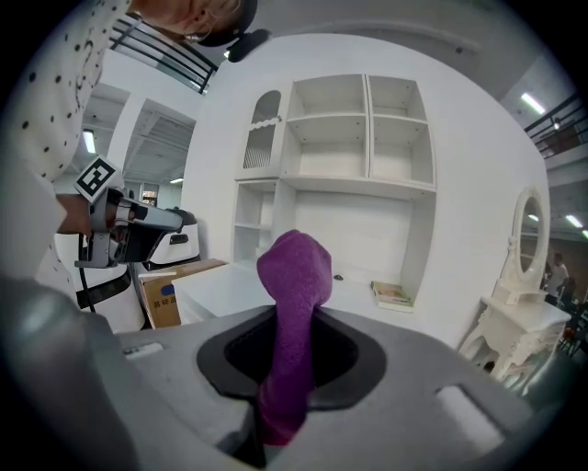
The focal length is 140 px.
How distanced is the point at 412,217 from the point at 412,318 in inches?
19.87

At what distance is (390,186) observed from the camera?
0.484m

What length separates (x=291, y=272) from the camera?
0.100 meters

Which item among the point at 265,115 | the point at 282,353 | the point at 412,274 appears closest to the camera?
the point at 282,353

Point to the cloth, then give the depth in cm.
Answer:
(296, 267), 10.1 cm

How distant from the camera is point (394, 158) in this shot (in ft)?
2.042

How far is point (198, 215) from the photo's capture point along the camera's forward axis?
130.3 centimetres

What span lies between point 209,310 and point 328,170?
0.876 m

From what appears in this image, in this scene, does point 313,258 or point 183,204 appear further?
point 183,204

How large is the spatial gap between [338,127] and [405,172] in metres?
0.438

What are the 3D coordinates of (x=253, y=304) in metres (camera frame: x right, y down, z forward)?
(-0.149, 0.239, 0.450)

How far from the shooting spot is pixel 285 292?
96mm

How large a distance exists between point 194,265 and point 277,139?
0.976 m

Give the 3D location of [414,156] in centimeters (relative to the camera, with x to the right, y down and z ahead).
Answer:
(62.8, -42.1, 53.7)

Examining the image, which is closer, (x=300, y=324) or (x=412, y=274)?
(x=300, y=324)

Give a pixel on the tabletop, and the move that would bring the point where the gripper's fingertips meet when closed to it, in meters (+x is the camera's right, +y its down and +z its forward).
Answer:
[220, 285], offset (-0.311, 0.155, 0.428)

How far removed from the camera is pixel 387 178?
45.9 centimetres

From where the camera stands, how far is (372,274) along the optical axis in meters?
0.708

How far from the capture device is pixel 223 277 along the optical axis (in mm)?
614
